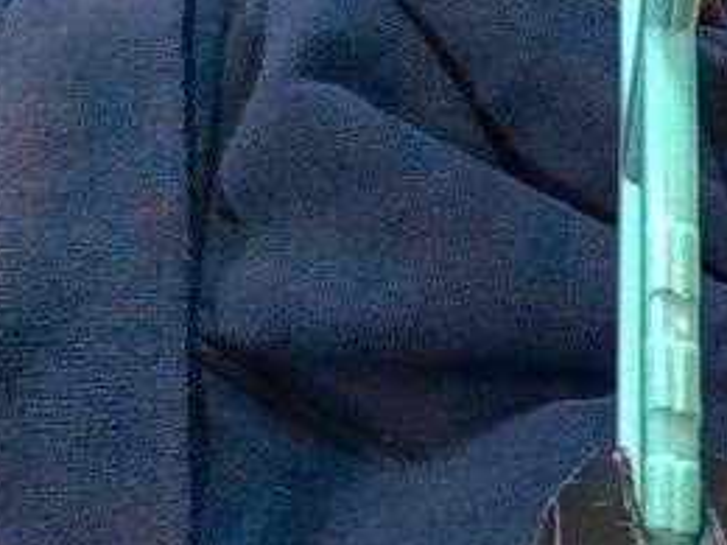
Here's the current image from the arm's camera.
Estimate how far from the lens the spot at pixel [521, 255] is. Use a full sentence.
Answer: From the lens, the spot at pixel [521, 255] is about 198 millimeters away.
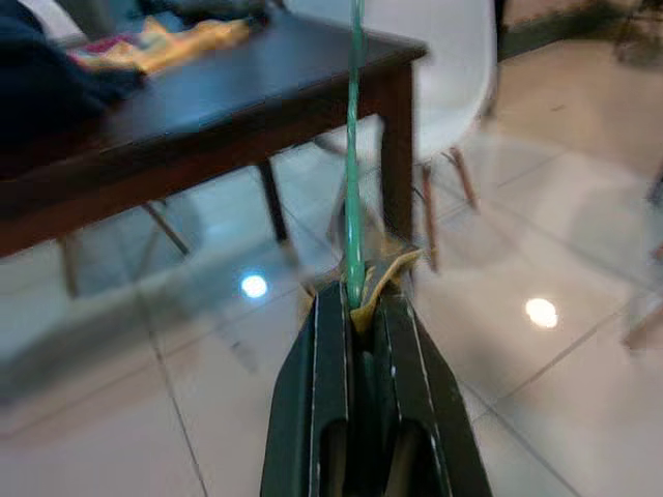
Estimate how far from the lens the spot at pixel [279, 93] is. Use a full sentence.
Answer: From the lens, the spot at pixel [279, 93] is about 450 millimeters away.
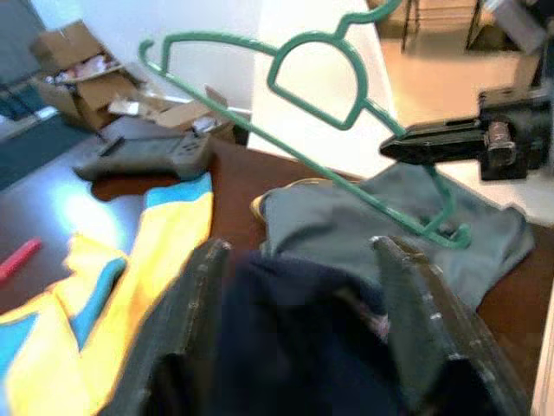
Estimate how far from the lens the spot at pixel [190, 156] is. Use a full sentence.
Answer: From the lens, the spot at pixel [190, 156] is about 449 millimeters away.
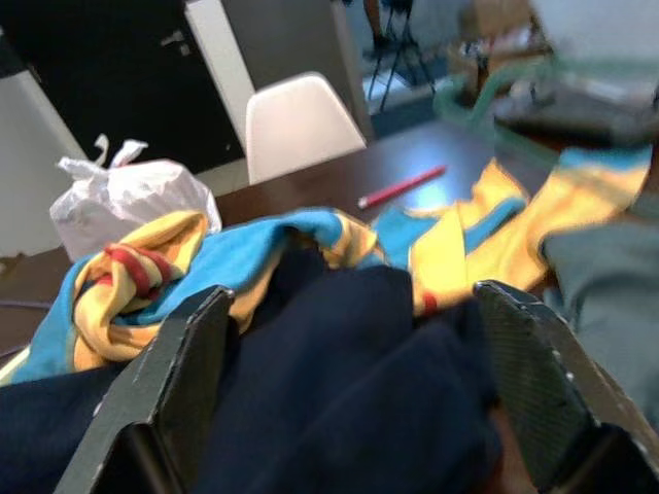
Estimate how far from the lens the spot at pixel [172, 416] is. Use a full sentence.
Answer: From the lens, the spot at pixel [172, 416] is about 72 millimeters away.
